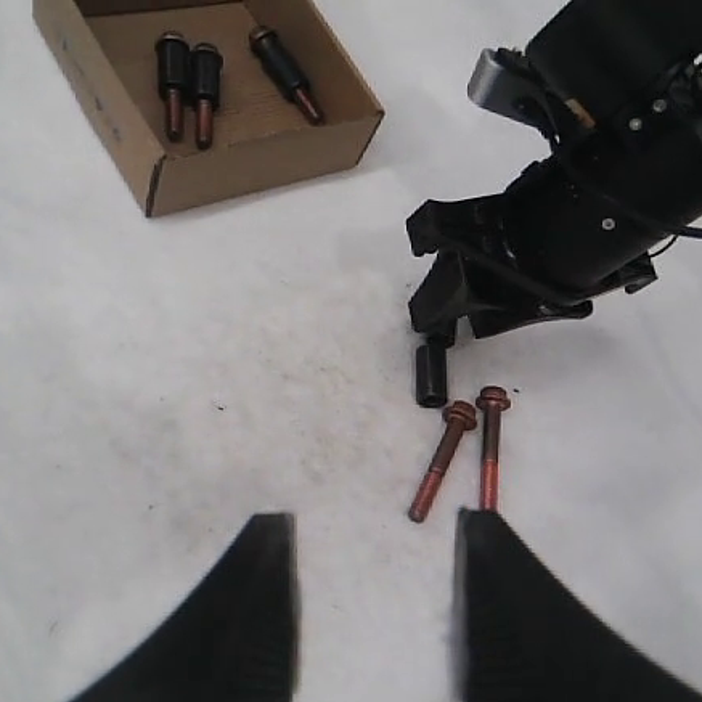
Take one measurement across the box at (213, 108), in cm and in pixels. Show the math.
True size ≈ 17.2 cm
Opposite edges: (82, 108), (381, 108)
Size in the image = 381 − 82 = 299 px
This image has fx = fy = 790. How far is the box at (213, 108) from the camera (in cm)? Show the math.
Distance = focal length × true size ÷ size in the image = 790 × 17.2 ÷ 299 = 45.4 cm
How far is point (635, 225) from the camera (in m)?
0.332
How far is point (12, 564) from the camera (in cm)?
33.7
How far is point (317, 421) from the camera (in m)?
0.423
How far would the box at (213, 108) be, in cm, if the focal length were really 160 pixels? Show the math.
Distance = focal length × true size ÷ size in the image = 160 × 17.2 ÷ 299 = 9.2 cm
